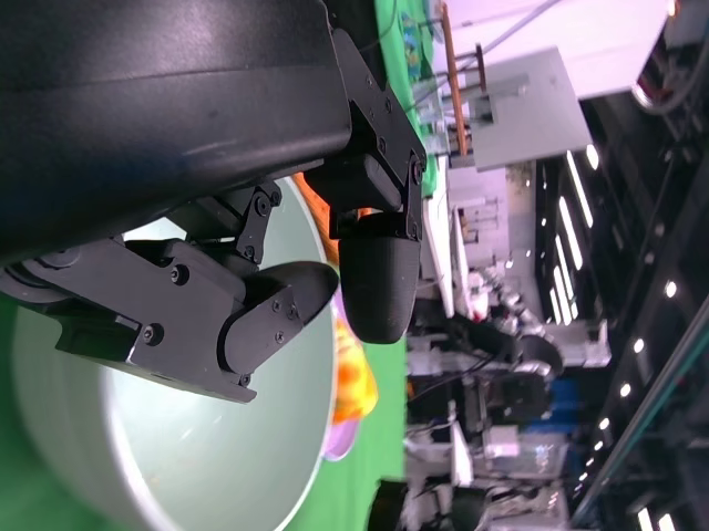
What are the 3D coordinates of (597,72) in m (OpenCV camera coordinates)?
(1.160, -0.959, 2.115)

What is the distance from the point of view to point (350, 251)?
0.137 metres

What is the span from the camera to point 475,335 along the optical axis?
2.169m

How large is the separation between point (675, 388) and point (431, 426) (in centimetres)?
335.2

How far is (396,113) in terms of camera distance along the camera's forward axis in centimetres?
12.9

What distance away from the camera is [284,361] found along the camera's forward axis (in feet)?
0.928

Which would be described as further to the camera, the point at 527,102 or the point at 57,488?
the point at 527,102

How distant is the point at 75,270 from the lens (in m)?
0.067

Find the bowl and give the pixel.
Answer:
[167, 444]

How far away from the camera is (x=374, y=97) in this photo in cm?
11.8

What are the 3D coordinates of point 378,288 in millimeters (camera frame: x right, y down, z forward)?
(5, 7, 137)

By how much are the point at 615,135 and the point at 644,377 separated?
296.3cm

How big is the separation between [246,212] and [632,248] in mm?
5996

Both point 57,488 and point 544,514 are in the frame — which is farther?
point 544,514

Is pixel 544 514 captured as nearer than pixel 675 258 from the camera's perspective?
No

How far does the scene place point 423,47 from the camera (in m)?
1.151

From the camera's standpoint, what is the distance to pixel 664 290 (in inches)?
187.40

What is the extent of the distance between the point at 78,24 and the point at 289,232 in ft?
0.795
